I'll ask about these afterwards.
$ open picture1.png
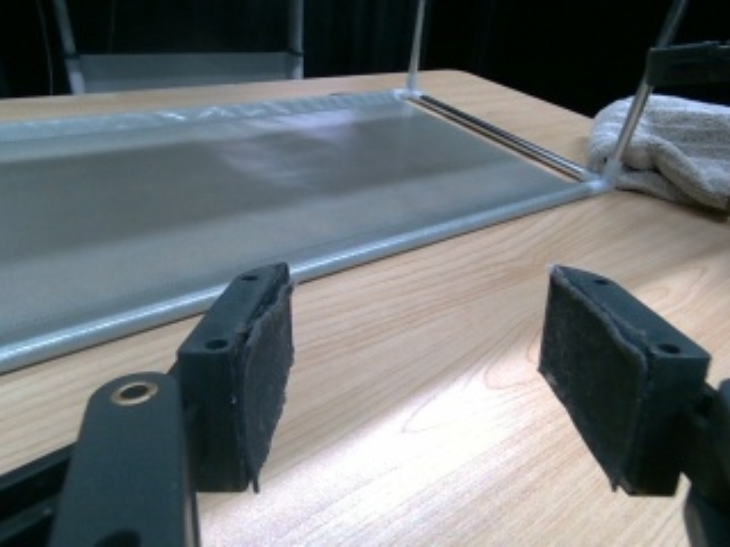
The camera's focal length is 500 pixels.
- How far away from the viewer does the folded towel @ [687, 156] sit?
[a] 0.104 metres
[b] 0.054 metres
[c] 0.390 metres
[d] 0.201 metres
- [c]
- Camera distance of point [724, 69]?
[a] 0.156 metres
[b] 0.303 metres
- [b]
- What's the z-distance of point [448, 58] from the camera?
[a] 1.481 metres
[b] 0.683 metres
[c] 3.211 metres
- [a]
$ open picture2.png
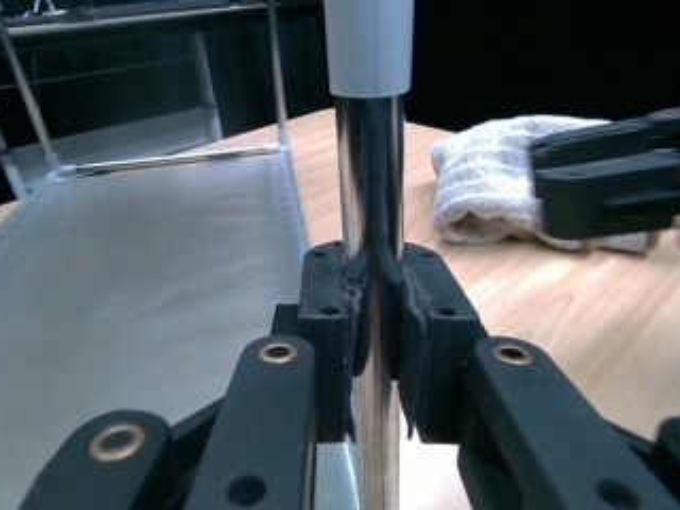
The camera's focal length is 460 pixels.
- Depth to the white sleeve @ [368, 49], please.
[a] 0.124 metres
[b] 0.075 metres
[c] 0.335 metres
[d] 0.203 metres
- [b]
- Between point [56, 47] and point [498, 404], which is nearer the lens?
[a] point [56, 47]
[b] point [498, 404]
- [b]
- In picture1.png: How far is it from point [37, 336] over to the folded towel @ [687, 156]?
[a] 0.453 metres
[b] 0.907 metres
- [a]
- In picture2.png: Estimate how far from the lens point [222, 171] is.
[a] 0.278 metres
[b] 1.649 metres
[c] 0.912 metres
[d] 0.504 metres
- [d]
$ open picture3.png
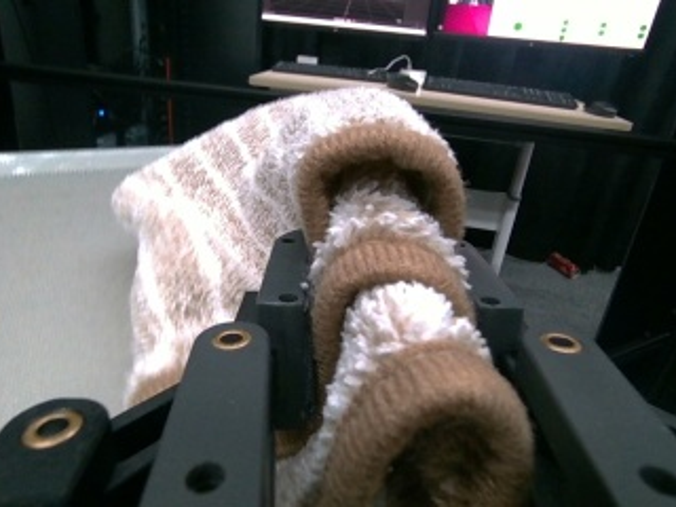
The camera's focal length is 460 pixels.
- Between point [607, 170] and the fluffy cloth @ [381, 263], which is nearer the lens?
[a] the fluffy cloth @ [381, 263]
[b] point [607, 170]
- [a]
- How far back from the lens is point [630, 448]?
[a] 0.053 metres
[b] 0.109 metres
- [a]
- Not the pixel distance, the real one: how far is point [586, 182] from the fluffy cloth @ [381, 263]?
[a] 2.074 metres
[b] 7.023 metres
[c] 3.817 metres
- [a]
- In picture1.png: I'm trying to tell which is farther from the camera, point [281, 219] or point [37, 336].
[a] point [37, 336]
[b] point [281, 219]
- [b]
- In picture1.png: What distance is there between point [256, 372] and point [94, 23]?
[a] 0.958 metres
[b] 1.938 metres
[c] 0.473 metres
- [b]
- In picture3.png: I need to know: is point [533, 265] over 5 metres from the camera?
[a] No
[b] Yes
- [a]
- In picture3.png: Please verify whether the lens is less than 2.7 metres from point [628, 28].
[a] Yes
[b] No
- [a]
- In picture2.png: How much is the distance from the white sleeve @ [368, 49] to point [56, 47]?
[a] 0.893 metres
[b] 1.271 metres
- [b]
